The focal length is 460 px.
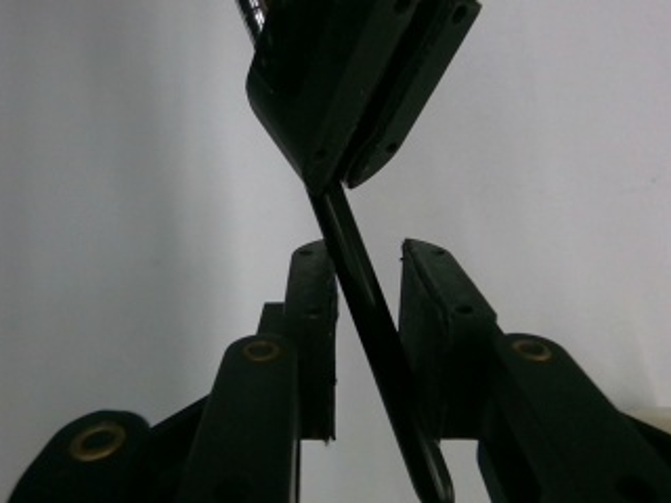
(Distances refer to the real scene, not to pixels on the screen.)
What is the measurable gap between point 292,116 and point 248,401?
0.05 meters

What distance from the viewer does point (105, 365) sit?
0.14 metres

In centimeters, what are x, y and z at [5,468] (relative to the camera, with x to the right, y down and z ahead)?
(-9.4, 6.2, 12.6)

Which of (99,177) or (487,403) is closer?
(487,403)

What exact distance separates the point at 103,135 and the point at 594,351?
26.4 centimetres

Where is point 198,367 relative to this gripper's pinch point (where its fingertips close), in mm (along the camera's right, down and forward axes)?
(-54, 32, 44)

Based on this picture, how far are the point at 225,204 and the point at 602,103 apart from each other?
27.3 cm

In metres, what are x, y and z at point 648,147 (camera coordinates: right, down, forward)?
(0.223, -0.074, 0.326)

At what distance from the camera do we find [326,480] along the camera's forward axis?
16.9cm

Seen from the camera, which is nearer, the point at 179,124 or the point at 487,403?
the point at 487,403

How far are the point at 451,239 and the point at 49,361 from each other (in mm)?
172

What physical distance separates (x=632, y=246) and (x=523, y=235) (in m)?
0.10

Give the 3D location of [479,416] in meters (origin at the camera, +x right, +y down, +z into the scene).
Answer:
(0.024, 0.027, 0.075)

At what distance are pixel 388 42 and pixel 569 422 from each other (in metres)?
0.06

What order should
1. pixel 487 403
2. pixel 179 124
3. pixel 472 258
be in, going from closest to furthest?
pixel 487 403 → pixel 179 124 → pixel 472 258

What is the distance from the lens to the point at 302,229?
0.18m

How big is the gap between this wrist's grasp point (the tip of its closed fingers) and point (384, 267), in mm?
89

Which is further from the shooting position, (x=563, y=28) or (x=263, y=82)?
(x=563, y=28)

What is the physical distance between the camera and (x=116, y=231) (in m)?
0.15

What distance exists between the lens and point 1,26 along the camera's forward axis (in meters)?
0.15

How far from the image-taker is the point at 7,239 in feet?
0.45

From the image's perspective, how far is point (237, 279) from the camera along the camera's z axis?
6.65 inches

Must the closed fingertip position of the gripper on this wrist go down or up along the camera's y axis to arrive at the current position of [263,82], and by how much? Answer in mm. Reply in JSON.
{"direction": "up", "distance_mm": 39}

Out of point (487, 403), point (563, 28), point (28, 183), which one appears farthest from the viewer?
point (563, 28)

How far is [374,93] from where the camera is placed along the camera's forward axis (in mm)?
81

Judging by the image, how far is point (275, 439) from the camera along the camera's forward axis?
2.10 inches

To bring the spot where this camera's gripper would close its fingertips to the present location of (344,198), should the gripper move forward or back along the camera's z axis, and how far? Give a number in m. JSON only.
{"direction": "back", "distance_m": 0.020}
